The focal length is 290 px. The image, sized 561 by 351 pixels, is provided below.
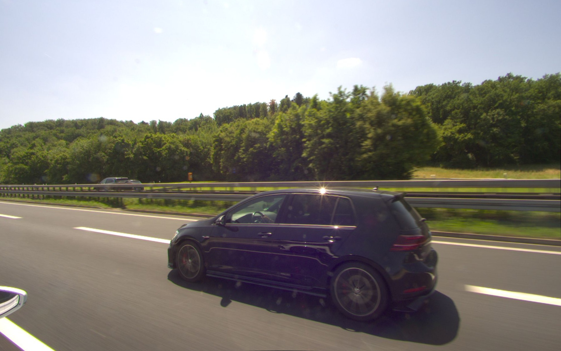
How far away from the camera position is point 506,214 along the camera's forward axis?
880 cm

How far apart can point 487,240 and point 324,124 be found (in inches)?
1178

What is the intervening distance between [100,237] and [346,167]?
99.1ft

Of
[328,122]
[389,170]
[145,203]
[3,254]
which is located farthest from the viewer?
[328,122]

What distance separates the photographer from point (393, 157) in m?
29.5

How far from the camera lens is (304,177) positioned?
4334 centimetres

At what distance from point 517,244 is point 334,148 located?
27726 millimetres

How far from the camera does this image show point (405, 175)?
31.6 m

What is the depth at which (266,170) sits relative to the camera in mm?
51720

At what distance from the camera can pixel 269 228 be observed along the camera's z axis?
12.2ft

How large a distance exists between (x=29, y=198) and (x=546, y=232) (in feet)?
121

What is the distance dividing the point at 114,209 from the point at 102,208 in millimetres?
705

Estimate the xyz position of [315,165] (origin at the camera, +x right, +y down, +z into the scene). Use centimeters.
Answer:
(453, -189, 3747)

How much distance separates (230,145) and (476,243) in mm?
49670

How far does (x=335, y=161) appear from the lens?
117 feet

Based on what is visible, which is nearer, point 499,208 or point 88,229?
point 499,208

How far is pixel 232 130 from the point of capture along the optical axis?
5599 cm

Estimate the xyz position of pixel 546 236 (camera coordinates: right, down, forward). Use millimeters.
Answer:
(7008, 1408, 7569)

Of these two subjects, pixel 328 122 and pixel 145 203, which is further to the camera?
pixel 328 122

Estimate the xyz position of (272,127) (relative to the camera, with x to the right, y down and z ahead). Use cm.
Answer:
(-155, -919, 5094)

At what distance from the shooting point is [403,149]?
30.0m

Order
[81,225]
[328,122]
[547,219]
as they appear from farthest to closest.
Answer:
[328,122] > [81,225] > [547,219]

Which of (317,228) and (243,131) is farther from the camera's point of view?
(243,131)
